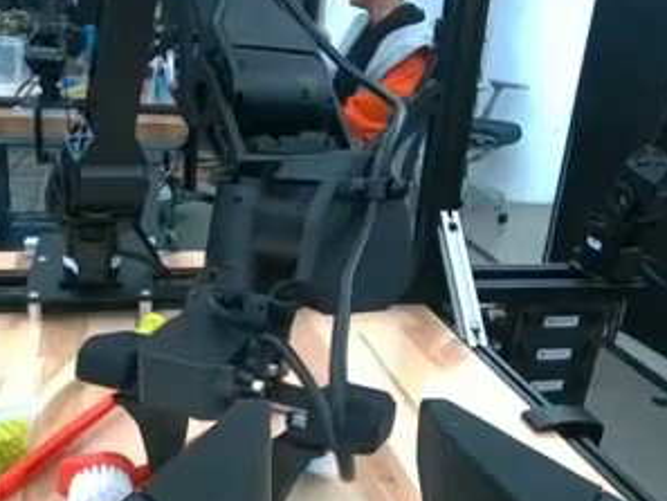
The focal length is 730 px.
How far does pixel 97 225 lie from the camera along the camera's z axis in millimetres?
701

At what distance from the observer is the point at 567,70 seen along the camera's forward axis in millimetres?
3548

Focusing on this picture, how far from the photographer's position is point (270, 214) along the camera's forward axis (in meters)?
0.352

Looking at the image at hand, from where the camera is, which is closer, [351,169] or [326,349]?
[351,169]

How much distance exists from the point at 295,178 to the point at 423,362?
36.8 centimetres

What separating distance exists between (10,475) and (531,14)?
3.738 meters

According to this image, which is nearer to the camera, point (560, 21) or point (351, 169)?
point (351, 169)

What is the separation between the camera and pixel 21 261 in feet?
2.641

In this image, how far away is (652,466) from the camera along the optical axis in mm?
2016

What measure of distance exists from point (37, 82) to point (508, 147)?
2.542 m

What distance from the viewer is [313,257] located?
34.1 cm

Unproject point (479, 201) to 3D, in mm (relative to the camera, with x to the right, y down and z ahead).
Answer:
(741, -247, 3844)

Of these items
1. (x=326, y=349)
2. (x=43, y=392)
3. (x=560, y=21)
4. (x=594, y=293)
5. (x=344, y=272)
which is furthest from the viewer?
(x=560, y=21)

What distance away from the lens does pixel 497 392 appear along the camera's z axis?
62.9cm

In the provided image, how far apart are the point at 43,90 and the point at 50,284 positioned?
130.0 cm

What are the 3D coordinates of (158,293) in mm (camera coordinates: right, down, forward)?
(-179, 44, 728)

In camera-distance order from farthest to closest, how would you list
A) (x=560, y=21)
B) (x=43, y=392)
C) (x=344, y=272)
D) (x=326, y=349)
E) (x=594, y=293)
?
(x=560, y=21) > (x=594, y=293) > (x=326, y=349) > (x=43, y=392) > (x=344, y=272)

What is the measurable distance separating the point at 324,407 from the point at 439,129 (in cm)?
43.7

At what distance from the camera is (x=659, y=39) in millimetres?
2588

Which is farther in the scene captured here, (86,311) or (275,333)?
(86,311)

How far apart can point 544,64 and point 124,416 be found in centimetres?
350.1

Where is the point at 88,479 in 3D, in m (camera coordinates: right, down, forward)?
(-0.144, 0.134, 0.407)

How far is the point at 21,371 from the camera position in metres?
0.582
